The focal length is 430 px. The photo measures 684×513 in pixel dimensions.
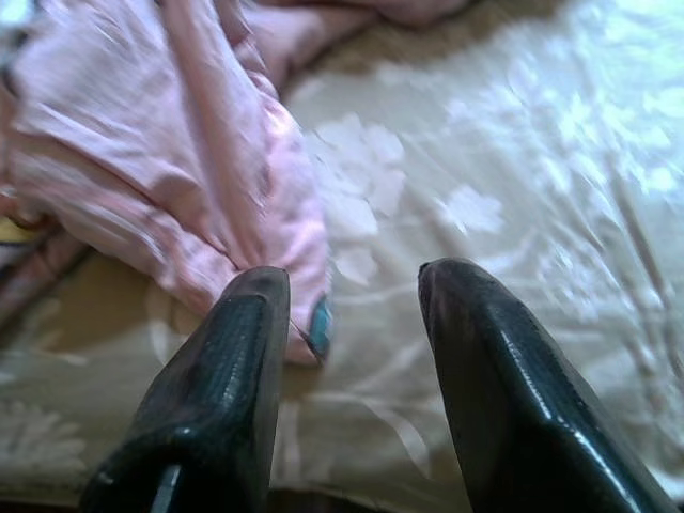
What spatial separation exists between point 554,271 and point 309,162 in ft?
0.658

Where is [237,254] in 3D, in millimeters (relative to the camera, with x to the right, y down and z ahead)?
(-68, 3, 291)

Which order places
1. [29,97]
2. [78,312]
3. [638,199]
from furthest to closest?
[638,199] → [78,312] → [29,97]

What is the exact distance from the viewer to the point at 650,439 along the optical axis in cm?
27.6

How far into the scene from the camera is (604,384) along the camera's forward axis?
282mm

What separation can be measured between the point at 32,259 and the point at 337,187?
21.6cm

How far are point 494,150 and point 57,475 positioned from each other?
16.10 inches

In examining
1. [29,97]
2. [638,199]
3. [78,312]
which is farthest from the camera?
[638,199]

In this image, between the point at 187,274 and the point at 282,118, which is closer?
the point at 187,274

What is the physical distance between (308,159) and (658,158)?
0.301 meters

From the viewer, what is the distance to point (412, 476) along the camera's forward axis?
11.14 inches

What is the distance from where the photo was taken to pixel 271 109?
0.330m

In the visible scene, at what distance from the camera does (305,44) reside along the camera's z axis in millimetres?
387

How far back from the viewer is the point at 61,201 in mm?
252

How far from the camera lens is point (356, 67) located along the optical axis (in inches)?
15.82

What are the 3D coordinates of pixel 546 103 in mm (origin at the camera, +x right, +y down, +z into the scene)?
(192, -136, 390)

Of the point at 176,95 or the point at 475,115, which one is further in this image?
the point at 475,115

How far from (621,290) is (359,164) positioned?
218mm

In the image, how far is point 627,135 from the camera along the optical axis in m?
0.374

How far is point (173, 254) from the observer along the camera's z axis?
0.281m

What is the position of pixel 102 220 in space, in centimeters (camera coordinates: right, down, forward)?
(-14.4, -1.8, 26.1)

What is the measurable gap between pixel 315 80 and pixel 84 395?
31.2 centimetres

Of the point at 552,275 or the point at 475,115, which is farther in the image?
the point at 475,115
